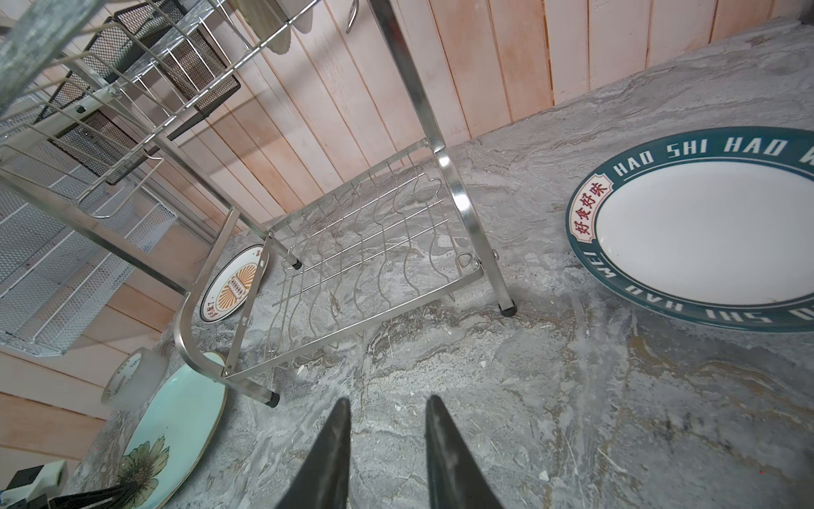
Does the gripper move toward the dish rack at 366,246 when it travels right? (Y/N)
N
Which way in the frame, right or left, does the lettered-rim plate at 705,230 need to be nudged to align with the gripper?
left
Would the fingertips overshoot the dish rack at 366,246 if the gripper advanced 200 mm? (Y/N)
N
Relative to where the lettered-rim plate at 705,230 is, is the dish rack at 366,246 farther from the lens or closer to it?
farther
